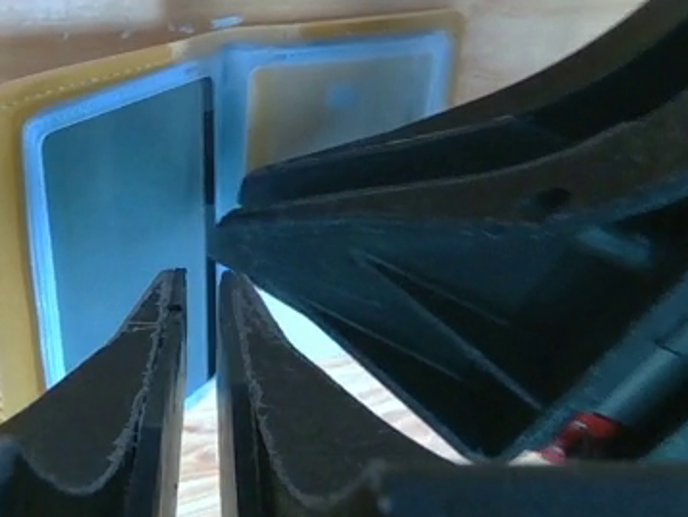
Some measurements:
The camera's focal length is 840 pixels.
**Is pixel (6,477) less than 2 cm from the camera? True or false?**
false

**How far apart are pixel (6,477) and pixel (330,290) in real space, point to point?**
15.7 cm

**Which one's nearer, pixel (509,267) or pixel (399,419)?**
pixel (509,267)

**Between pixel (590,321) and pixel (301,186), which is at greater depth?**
pixel (301,186)

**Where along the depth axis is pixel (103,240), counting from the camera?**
17.6 cm

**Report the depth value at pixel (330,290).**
18.9 cm

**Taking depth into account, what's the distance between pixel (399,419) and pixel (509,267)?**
16.1 cm

